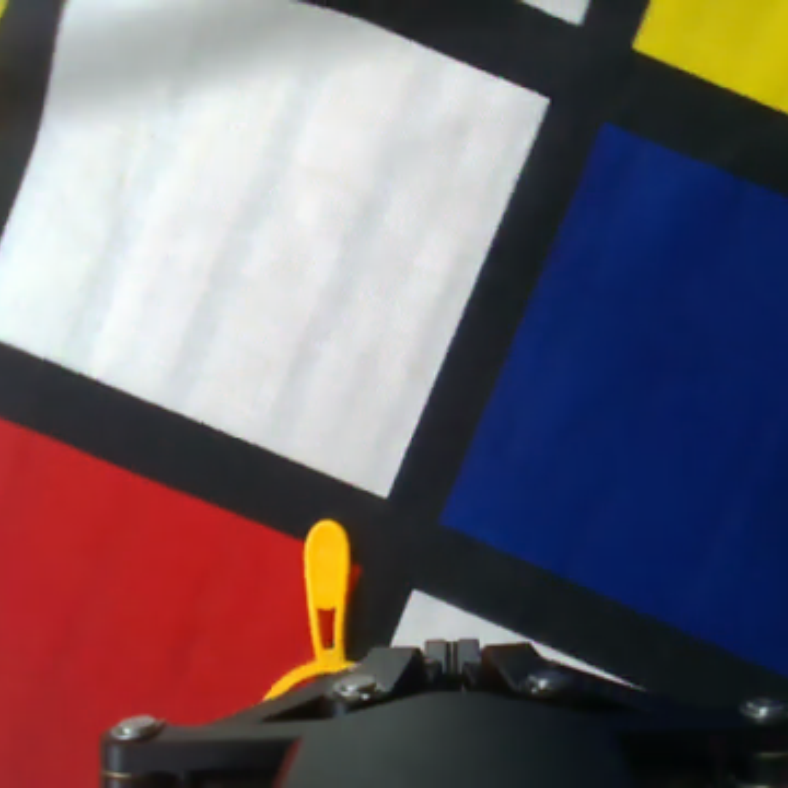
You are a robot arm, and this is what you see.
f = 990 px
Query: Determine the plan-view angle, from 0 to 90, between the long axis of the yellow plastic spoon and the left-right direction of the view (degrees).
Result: 76
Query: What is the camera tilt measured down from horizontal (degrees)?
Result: 83
